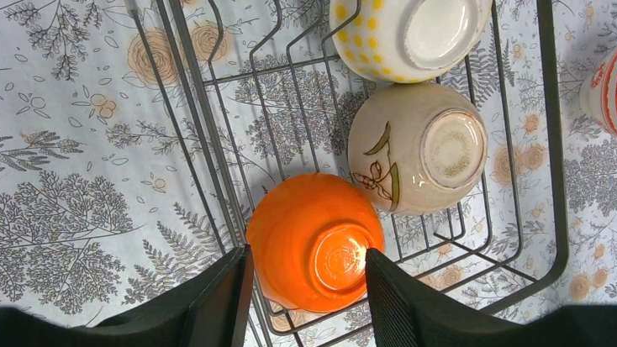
1. do i go right to grab the beige bowl at (418, 132)? Format: JSON
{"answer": true}
2. Find the depth of the beige bowl at (418, 132). (in inches) Format: JSON
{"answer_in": 10.1}
3. How far in the gripper's pointing direction does the orange bowl at (313, 231) lie beyond the fingertips? (in inches) Format: JSON
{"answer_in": 2.5}
4. Are the gripper and the orange bowl at (313, 231) aligned to within 2 inches? Format: JSON
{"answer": false}
